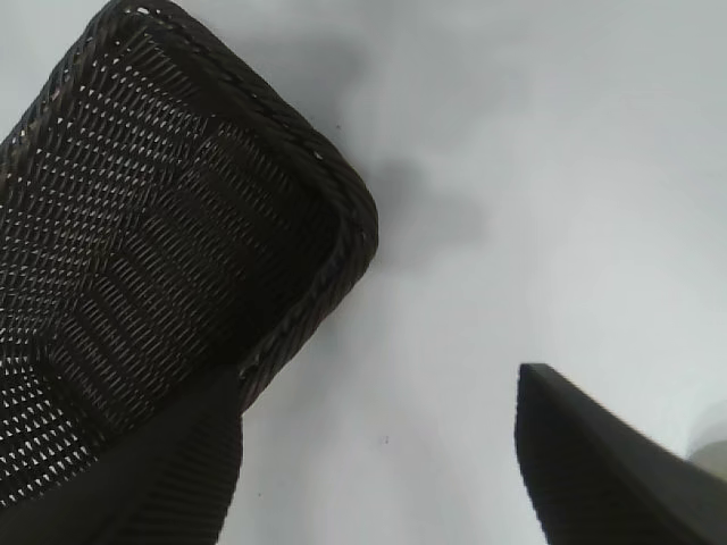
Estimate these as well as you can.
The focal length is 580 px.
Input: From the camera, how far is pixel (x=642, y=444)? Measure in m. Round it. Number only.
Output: 0.09
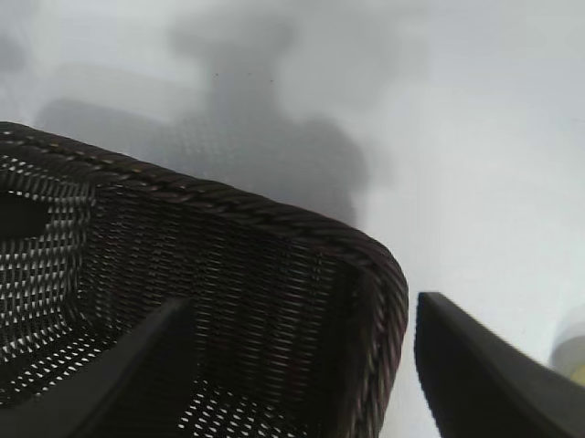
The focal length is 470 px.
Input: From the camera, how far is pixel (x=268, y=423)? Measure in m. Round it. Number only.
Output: 0.31
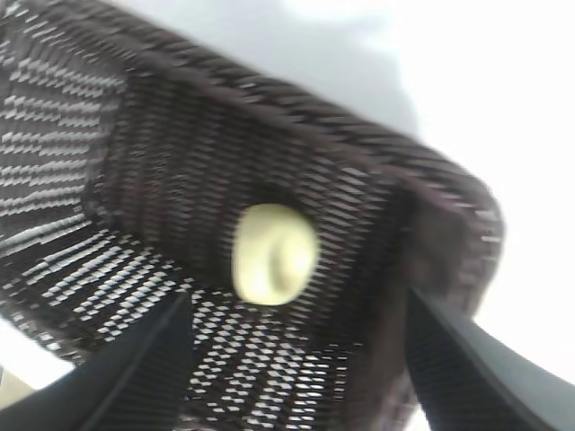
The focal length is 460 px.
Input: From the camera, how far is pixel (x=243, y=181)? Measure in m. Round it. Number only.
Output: 0.31
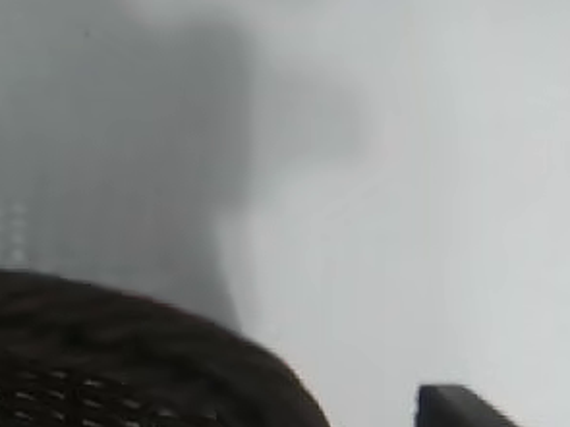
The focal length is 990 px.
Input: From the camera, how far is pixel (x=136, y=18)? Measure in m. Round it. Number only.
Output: 0.33
